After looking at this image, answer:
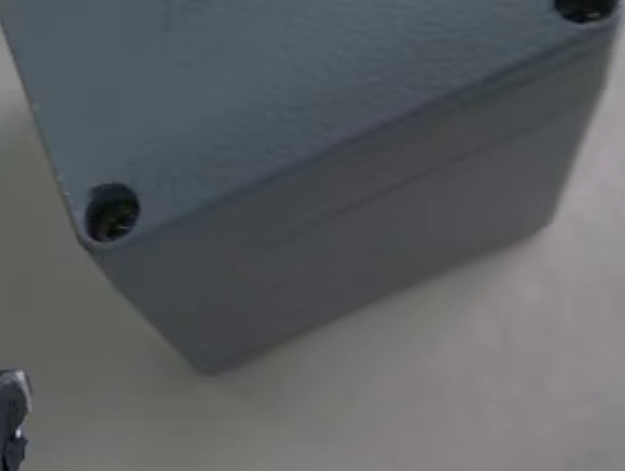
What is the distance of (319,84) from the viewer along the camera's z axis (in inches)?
4.08

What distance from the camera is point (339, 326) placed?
150 millimetres

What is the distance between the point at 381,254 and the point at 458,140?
1.09 inches

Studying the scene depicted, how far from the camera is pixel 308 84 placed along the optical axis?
0.10 metres

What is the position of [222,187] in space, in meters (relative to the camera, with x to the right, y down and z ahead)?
(-0.010, -0.005, 0.100)

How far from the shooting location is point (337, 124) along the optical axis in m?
0.10

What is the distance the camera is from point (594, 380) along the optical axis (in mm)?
139

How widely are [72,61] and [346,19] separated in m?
0.04

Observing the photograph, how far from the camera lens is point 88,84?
0.363 feet

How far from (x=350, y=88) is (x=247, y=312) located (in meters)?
0.04

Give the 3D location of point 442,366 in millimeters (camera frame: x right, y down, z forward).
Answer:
(21, 22, 144)

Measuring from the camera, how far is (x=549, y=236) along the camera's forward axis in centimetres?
15.1

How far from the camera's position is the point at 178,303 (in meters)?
0.12

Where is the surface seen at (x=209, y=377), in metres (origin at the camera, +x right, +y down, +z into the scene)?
(-0.018, 0.025, 0.149)

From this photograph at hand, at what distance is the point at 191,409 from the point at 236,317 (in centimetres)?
2.5

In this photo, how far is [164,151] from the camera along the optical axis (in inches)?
4.10

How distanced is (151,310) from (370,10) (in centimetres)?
4.8

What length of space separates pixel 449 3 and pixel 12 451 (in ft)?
0.24
